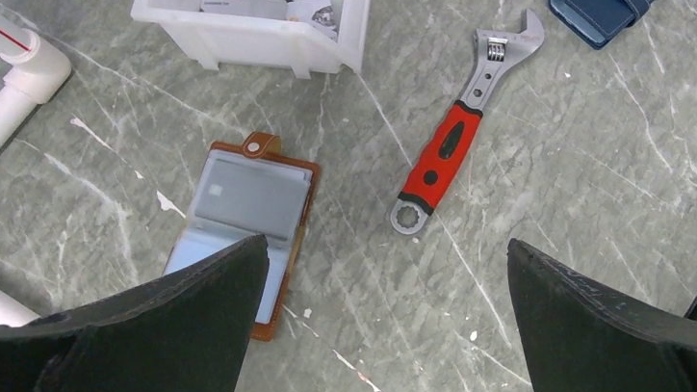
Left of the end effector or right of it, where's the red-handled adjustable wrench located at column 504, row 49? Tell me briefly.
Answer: Right, no doubt.
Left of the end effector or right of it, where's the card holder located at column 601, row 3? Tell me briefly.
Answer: Right, no doubt.
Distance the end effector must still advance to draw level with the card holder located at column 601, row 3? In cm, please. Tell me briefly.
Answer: Approximately 33 cm.
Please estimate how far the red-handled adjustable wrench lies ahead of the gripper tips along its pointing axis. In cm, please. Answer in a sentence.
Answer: It's 29 cm.
